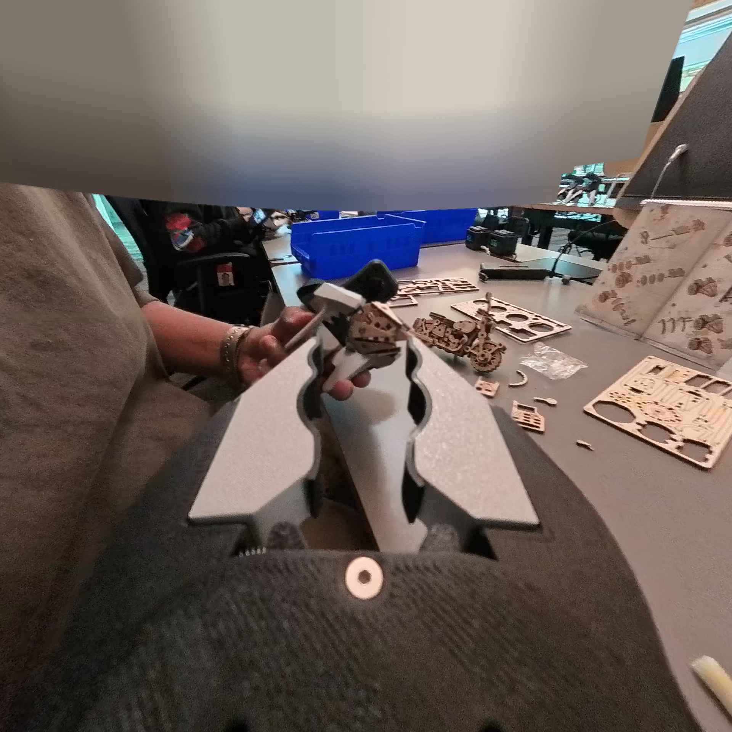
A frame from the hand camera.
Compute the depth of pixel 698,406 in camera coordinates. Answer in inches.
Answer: 11.6
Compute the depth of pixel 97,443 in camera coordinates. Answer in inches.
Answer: 6.4
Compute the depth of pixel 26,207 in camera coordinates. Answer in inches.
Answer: 6.2
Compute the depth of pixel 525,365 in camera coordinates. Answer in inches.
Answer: 14.7
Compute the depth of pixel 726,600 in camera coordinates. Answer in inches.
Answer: 6.6
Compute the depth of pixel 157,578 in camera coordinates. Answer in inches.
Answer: 2.1
